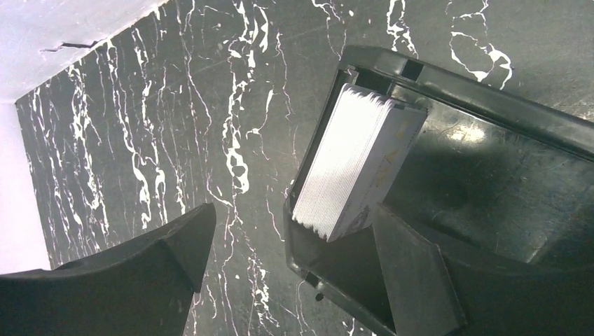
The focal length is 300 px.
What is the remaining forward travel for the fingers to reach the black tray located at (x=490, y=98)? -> 0.7 centimetres
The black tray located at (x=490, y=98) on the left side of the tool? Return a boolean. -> False
